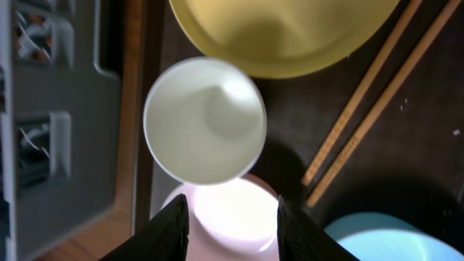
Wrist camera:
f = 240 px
Relative to the yellow plate at (283,38), is the small white cup on the left or the right in the image?
=> left
As seen in the frame, should the yellow plate at (283,38) be carried up or down to reach the dish rack at (60,91)?
=> down
Looking at the gripper camera image, is the small white cup narrower than 0.04 metres? (yes/no)
=> no
The small white cup stays where it is. Does the dish rack at (60,91) need to be moved left or right to reach it?
=> right
When the small white cup is moved to the yellow plate at (283,38), is the motion up or down in the image?
=> up
